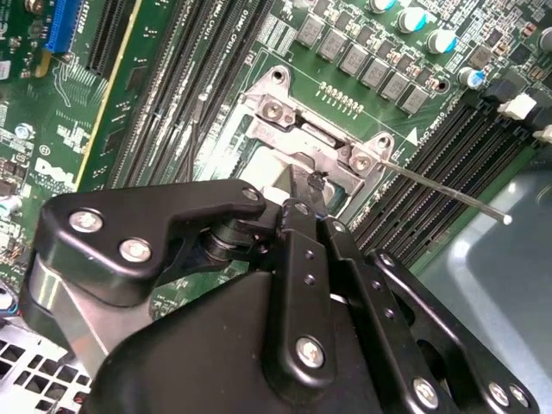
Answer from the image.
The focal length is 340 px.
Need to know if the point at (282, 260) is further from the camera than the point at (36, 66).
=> no
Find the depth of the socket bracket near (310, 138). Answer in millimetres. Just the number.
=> 151
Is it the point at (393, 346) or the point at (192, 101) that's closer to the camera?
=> point at (393, 346)
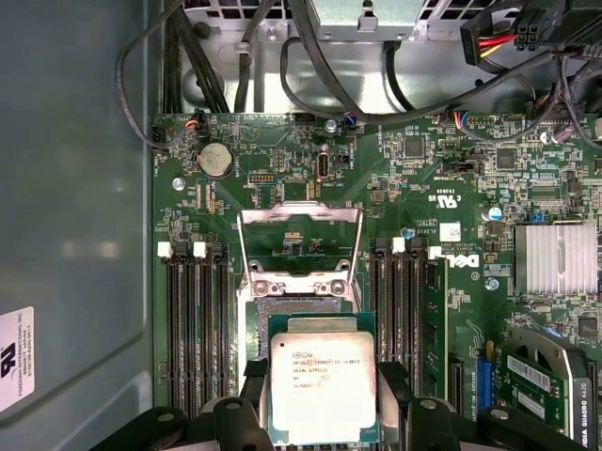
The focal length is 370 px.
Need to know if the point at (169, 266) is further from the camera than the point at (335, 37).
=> yes
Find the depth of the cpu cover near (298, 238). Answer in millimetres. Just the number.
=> 231
